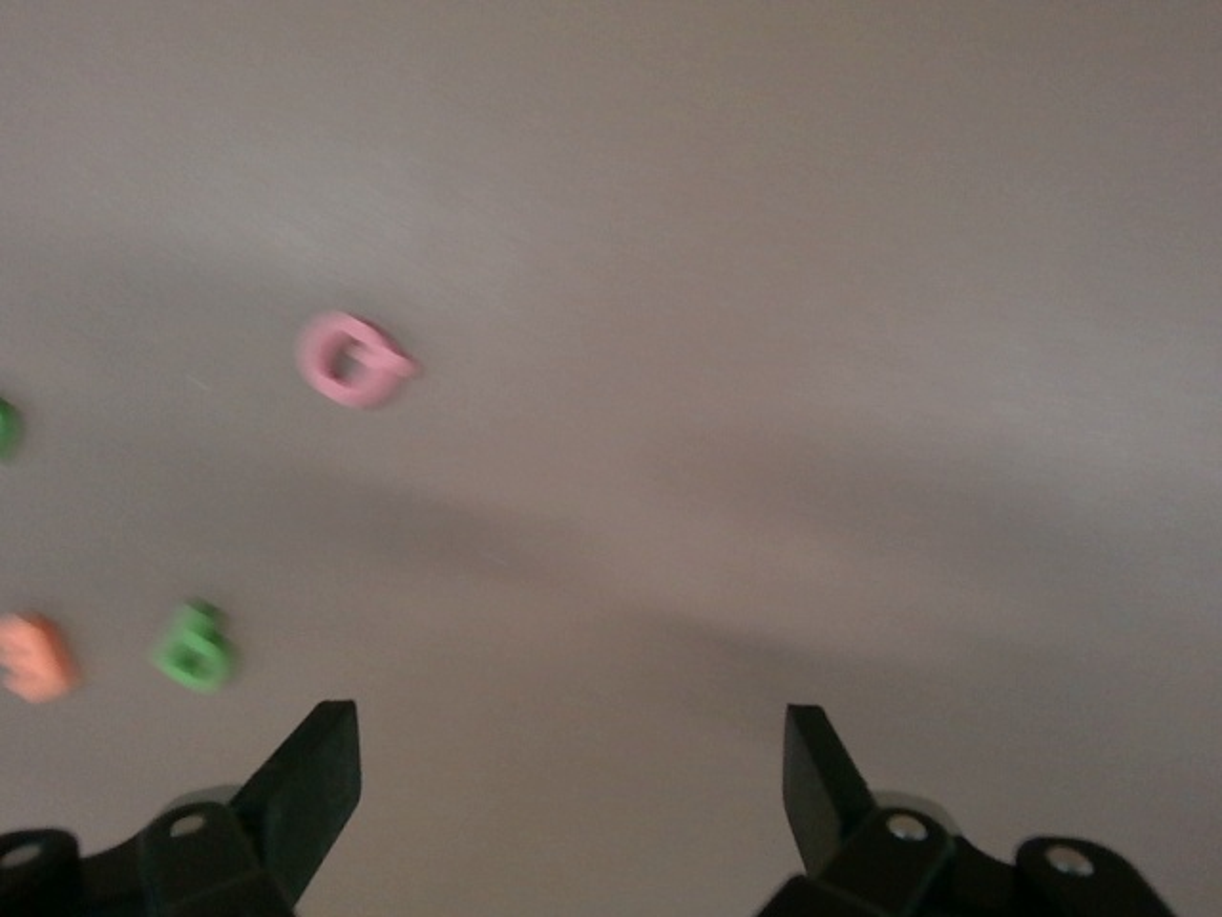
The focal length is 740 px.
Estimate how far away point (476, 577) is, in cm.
29.5
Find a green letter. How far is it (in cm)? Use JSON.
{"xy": [195, 648], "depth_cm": 30.1}
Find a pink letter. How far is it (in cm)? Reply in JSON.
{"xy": [354, 360], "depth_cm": 28.5}
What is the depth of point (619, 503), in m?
0.287
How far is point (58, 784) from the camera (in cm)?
32.3
